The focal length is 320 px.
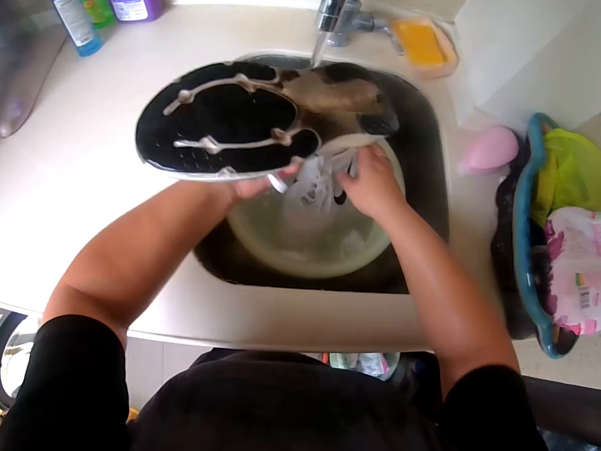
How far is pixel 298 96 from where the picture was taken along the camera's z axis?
27.1cm

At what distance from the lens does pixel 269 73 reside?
26.3 cm

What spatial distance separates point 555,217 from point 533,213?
0.186 feet

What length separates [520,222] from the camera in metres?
0.353

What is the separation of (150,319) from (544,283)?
0.550m

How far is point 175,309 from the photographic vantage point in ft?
1.207

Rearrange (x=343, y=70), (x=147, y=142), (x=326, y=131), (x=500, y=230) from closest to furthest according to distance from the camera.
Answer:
(x=147, y=142)
(x=326, y=131)
(x=343, y=70)
(x=500, y=230)

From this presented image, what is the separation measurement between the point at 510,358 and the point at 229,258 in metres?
0.450

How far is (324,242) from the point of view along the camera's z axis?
0.550 meters

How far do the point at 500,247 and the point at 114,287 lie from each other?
50.7 centimetres

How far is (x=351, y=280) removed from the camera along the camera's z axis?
0.596 m

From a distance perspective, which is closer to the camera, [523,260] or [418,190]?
[523,260]

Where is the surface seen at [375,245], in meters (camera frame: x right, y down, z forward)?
(0.131, 0.034, 0.551)

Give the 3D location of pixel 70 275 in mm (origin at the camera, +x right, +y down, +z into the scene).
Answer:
(-210, 42, 233)

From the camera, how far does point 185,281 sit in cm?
37.7

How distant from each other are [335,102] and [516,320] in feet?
1.341

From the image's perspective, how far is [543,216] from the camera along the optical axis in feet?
1.374

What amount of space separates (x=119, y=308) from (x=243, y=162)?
178 millimetres

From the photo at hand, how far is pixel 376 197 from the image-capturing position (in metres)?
0.388

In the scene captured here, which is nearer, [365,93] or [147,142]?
[147,142]

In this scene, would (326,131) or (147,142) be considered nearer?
(147,142)

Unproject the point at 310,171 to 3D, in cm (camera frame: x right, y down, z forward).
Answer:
(1.6, -9.0, 52.9)

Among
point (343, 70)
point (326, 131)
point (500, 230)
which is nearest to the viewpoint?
point (326, 131)
